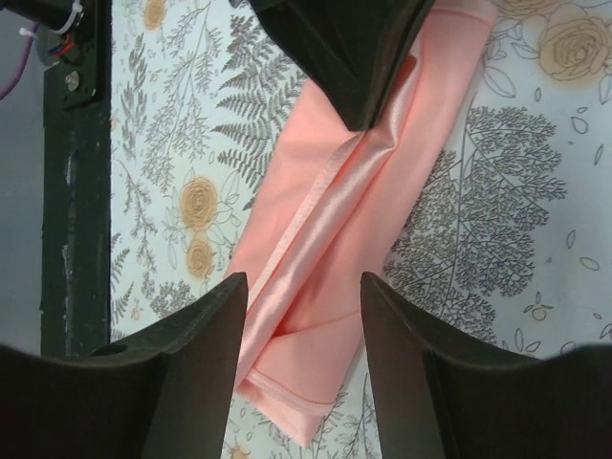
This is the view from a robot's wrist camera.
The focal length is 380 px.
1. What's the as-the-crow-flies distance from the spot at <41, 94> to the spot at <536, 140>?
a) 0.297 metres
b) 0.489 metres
b) 0.489 metres
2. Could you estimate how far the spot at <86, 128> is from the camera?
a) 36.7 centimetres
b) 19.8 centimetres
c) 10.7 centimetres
a) 36.7 centimetres
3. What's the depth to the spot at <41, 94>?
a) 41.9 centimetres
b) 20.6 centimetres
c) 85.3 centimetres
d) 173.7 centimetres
a) 41.9 centimetres
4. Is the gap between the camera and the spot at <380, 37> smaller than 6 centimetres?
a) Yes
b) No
b) No
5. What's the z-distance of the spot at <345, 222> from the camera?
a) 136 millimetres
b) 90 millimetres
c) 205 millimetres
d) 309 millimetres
c) 205 millimetres
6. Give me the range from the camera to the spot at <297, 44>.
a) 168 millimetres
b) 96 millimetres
a) 168 millimetres
